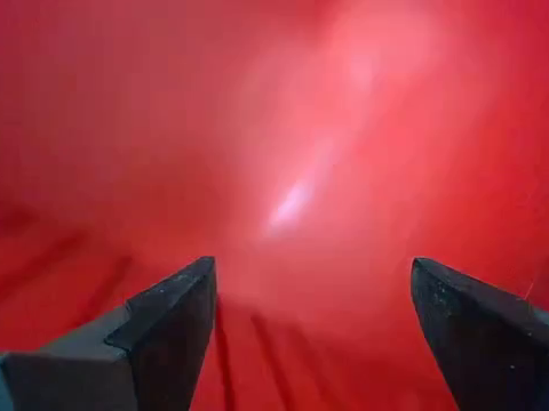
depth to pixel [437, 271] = 0.092 meters
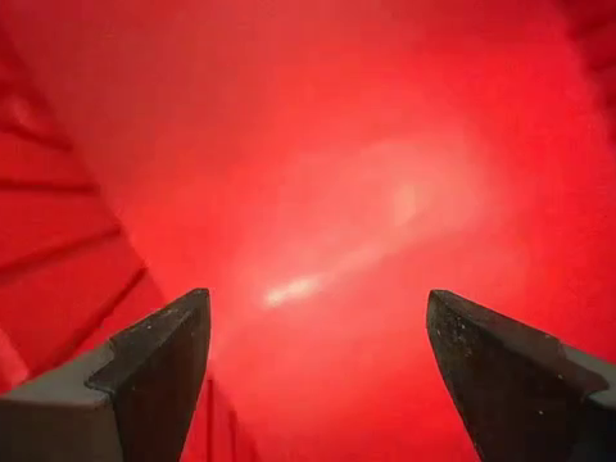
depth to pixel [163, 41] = 0.219 meters
